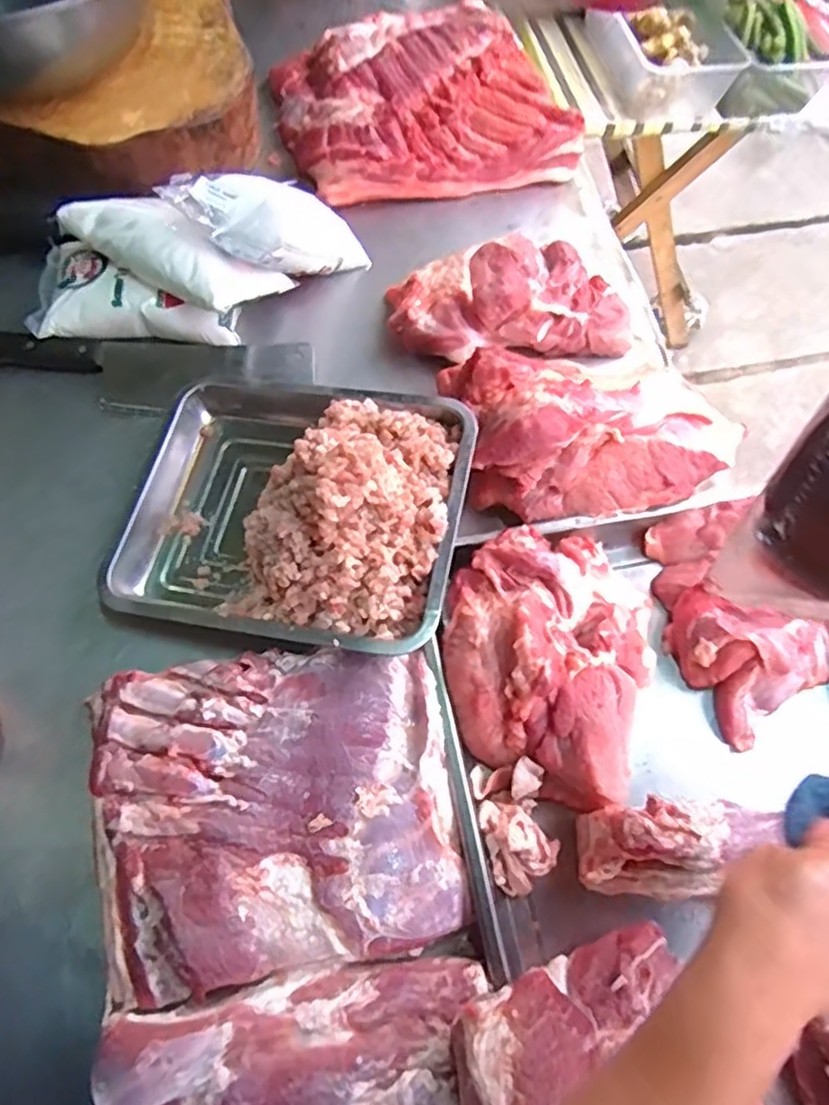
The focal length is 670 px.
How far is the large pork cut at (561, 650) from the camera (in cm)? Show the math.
Opposite edges: (575, 536), (575, 809)
Real size ≈ 23.5 cm
Size in the image = 809 - 536 = 273 px
Distance = focal length · real size / size in the image = 670 · 23.5 / 273 = 57.7 cm
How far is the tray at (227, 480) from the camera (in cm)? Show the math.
Opposite edges: (137, 491), (454, 549)
Real size ≈ 29.0 cm
Size in the image = √((454 - 137)² + (549 - 491)²) = 322 px
Distance = focal length · real size / size in the image = 670 · 29.0 / 322 = 60.3 cm
